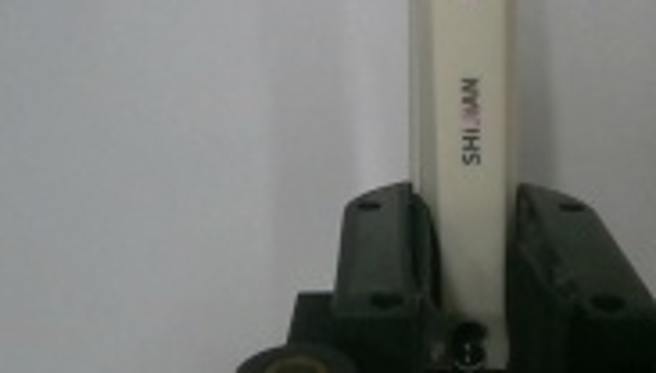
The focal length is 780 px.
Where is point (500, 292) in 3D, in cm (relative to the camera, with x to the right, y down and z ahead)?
(2.0, 1.2, 9.0)

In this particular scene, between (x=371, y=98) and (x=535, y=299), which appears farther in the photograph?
(x=371, y=98)

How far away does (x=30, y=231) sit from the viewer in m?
0.157

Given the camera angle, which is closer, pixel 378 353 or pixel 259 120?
pixel 378 353

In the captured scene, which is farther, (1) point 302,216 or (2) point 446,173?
(1) point 302,216

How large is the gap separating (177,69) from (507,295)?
0.095 meters

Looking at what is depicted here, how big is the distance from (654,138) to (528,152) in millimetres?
27

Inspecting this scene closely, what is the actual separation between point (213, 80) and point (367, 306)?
9.6 centimetres

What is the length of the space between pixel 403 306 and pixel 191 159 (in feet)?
0.305

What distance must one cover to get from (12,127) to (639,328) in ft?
0.429

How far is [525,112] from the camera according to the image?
6.23 inches

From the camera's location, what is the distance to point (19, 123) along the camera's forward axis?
0.161m

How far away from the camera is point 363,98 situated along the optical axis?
0.159 m

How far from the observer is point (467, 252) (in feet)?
0.298

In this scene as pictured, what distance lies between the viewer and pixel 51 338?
6.06 inches

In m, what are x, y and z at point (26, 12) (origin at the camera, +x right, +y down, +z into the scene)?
(-0.061, -0.035, 0.164)

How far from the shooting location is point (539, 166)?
157mm

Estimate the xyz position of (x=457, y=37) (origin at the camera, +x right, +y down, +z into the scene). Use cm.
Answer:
(1.5, -1.7, 9.0)

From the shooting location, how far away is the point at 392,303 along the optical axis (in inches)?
3.00

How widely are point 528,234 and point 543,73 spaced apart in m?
0.079

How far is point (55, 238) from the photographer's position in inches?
6.18
